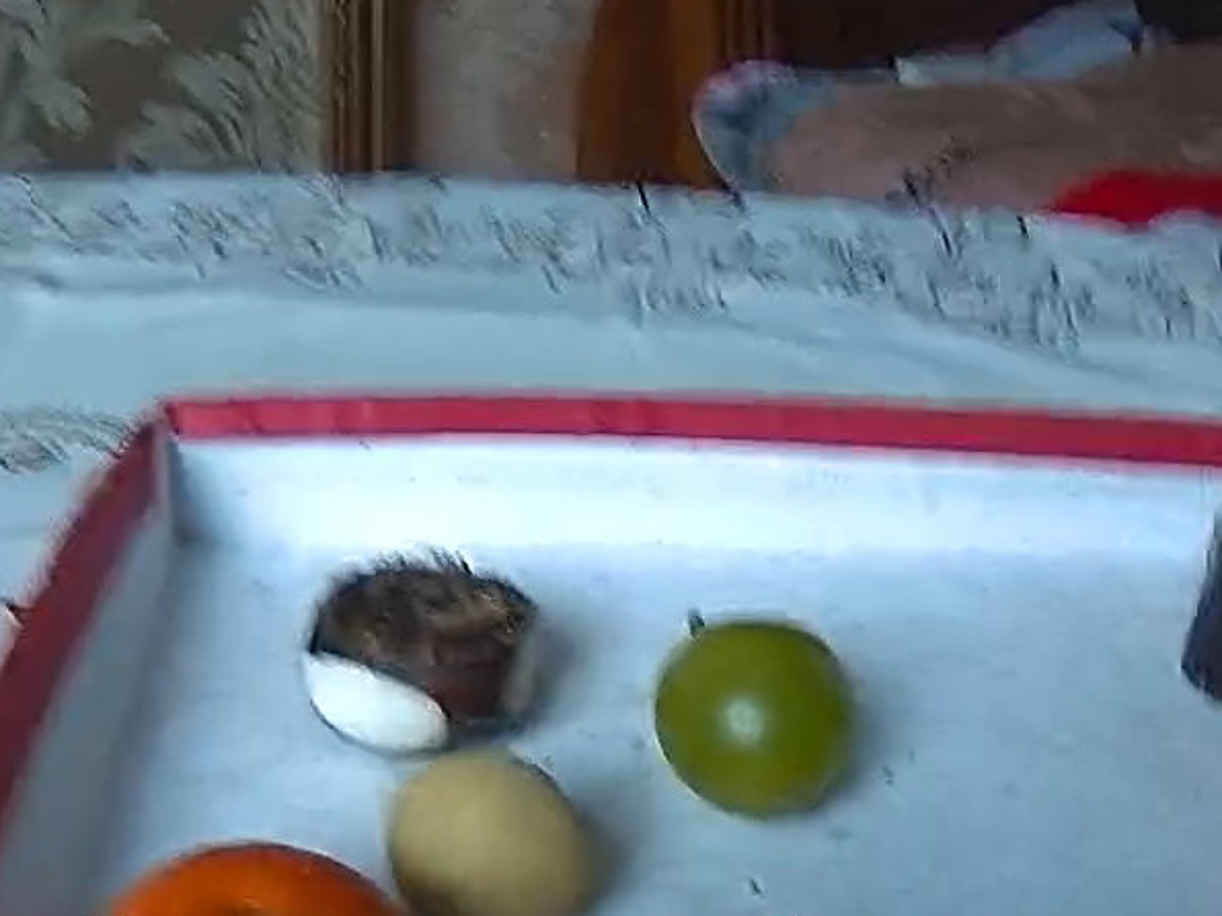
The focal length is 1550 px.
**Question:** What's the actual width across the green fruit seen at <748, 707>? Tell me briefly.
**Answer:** The breadth of the green fruit seen at <748, 707> is about 3.4 centimetres.

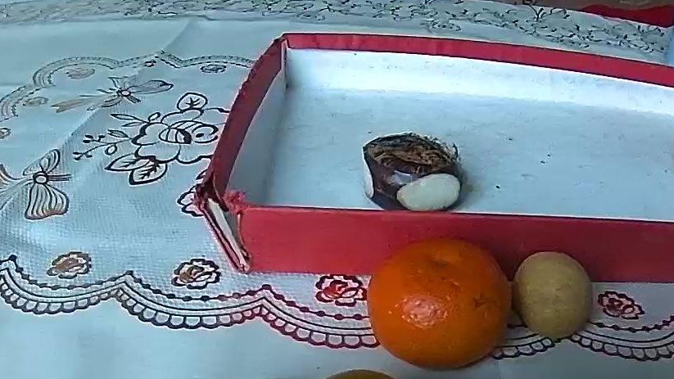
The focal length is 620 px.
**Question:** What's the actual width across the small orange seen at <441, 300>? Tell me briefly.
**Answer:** The breadth of the small orange seen at <441, 300> is about 4.3 centimetres.

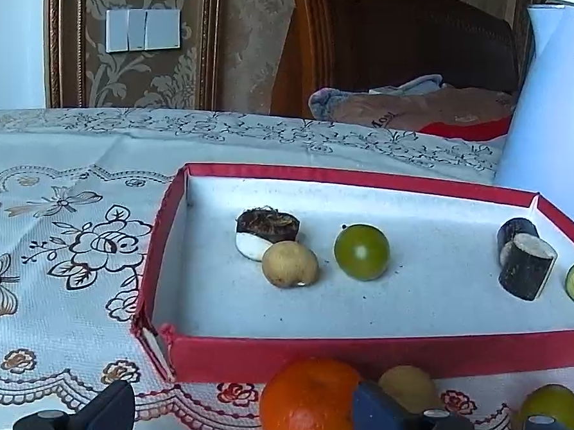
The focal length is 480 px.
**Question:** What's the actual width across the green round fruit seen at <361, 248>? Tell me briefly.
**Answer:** The breadth of the green round fruit seen at <361, 248> is about 3.4 centimetres.

